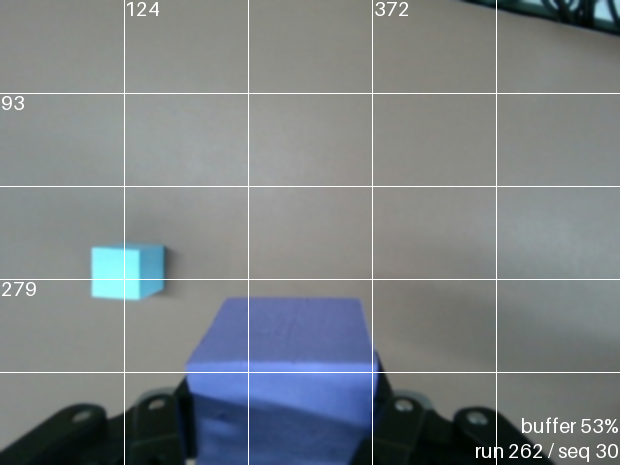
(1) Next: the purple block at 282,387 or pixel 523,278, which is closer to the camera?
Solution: That's the purple block at 282,387.
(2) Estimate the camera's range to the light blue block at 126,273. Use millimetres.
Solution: 453 mm from the camera.
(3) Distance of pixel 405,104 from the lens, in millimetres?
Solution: Looks like 467 mm.
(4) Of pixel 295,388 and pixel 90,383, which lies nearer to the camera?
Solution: Pretty sure it's pixel 295,388.
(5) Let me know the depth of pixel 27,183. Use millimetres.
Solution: The camera is 521 mm from pixel 27,183.
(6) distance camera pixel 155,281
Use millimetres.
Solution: 491 mm, roughly.
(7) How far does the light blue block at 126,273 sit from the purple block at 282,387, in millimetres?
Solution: 395 mm
